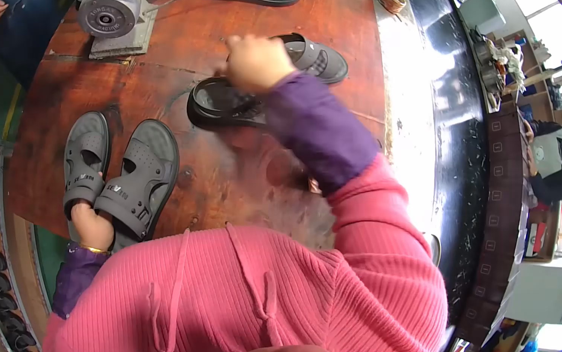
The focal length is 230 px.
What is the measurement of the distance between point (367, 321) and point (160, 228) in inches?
14.29

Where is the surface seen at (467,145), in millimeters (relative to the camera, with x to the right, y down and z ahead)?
(809, -108, 749)

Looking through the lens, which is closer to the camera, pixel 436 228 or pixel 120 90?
pixel 120 90

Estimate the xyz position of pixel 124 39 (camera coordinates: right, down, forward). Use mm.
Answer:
(-317, -274, 329)

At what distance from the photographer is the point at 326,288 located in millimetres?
191

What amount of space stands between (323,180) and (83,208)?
354 mm

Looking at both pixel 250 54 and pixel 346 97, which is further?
pixel 346 97

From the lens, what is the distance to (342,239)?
0.270 m

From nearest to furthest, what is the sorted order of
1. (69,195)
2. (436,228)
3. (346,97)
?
(69,195), (346,97), (436,228)

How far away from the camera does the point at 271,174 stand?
17.61 inches

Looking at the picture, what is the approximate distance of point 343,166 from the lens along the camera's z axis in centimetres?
27.9

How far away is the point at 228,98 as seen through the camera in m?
0.395

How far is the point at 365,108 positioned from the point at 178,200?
45.8 cm

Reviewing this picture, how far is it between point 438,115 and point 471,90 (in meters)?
0.473

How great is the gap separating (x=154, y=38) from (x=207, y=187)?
0.341 meters

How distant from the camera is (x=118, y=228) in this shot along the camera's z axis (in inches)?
12.83

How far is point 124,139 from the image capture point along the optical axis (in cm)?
35.5

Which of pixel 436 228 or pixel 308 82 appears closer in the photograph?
pixel 308 82

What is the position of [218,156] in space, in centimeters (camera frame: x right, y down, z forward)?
(-11.5, -3.6, 41.7)

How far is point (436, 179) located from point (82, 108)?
992mm

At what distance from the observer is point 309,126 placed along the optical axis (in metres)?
0.266

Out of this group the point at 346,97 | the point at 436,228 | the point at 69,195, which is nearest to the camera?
the point at 69,195

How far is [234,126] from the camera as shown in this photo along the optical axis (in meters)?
0.421
